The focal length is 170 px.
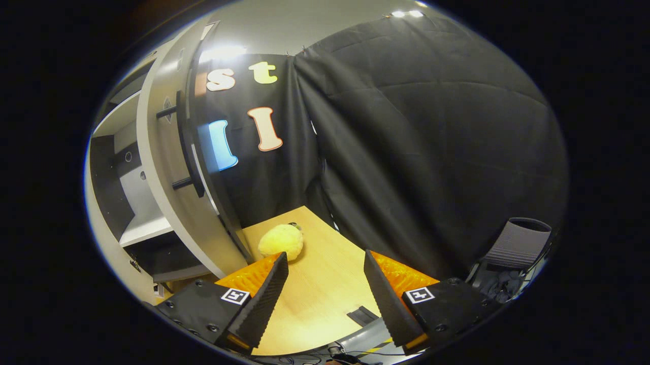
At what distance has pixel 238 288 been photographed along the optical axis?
0.238 feet

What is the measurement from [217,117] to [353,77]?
2.423ft

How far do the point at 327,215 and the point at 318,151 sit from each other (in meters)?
0.52

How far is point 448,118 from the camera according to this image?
1.336ft

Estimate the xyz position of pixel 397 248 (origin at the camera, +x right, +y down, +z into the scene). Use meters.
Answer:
(0.392, 0.380, 0.753)

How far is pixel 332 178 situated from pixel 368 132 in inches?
17.23

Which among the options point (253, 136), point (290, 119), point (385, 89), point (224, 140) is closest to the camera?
point (385, 89)

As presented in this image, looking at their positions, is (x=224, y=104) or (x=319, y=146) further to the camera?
(x=319, y=146)

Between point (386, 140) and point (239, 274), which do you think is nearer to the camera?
point (239, 274)

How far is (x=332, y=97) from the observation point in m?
0.78

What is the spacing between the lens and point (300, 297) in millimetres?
394

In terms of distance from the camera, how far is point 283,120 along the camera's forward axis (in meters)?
0.91

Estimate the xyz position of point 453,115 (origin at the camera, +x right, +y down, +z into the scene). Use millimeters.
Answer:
(462, -293, 388)

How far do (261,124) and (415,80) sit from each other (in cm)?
81.9

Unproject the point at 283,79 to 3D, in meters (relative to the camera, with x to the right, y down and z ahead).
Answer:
(-0.300, -0.861, 0.871)

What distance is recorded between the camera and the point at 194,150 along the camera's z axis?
26.6 centimetres

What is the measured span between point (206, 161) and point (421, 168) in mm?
736

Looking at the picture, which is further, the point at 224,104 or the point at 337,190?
the point at 337,190

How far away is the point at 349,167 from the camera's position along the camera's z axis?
86.2 cm

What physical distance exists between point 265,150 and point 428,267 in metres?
1.18

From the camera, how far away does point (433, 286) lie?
6.1 cm

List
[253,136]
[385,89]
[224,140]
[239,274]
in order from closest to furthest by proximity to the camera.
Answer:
[239,274] → [385,89] → [224,140] → [253,136]

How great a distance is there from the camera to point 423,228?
0.65 metres
